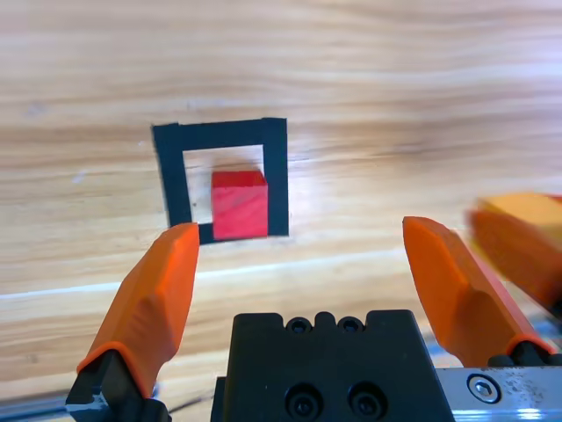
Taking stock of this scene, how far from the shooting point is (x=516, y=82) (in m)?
0.29

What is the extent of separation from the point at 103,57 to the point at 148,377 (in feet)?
0.74

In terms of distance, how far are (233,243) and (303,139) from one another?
4.25 inches

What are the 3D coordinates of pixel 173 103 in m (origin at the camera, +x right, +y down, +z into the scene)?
(-0.078, -0.081, 0.253)

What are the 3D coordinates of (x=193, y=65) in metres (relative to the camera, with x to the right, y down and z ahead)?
(-0.062, -0.106, 0.246)

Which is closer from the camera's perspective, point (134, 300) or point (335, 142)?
point (134, 300)

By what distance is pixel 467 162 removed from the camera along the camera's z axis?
1.025ft

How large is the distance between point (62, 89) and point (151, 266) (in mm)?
202

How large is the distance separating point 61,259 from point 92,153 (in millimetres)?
96

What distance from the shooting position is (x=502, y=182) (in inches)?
12.87

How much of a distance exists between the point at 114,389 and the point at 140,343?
0.01 meters

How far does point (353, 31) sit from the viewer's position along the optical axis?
0.26m

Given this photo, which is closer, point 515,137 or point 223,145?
point 223,145

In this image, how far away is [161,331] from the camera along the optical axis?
0.324 ft

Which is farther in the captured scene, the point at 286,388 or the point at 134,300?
the point at 134,300

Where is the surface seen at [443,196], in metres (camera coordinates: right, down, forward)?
(0.152, -0.016, 0.322)

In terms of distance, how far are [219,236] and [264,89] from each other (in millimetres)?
116

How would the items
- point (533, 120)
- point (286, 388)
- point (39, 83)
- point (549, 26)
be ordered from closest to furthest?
point (286, 388), point (39, 83), point (549, 26), point (533, 120)

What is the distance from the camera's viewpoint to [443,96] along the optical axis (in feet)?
0.94

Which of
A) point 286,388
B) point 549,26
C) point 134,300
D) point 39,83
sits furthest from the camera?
point 549,26

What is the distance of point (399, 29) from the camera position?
260mm

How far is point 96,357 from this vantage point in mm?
77

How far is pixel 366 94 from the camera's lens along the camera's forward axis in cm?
27.4
